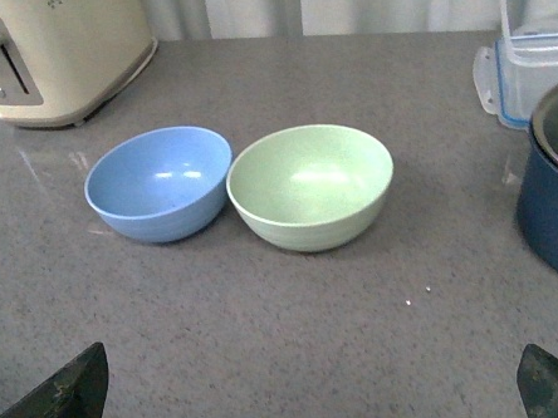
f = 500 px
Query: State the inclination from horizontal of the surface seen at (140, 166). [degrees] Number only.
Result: 55
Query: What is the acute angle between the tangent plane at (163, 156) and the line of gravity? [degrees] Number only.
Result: 35
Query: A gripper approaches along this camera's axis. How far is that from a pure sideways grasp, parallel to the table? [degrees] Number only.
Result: 40
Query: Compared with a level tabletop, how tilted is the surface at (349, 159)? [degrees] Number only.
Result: 69
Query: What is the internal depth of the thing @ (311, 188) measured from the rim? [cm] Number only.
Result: 5.4
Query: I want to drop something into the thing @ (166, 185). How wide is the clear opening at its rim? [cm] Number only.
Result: 12.9
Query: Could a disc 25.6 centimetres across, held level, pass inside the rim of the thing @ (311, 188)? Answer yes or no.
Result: no
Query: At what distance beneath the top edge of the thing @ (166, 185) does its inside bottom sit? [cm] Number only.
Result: 5.0
